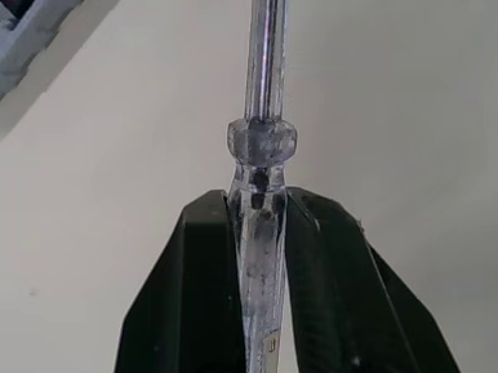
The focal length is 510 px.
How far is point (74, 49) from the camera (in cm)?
20.2
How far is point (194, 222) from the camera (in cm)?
8.3
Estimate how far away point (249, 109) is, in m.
0.10
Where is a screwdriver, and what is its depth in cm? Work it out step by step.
Location: (259, 138)
Opposite edges: (229, 142), (296, 142)
Size in pixels = 296 - 229 = 67 px
True size ≈ 1.3 cm
Distance = focal length * true size / size in pixels = 510 * 1.3 / 67 = 9.9 cm
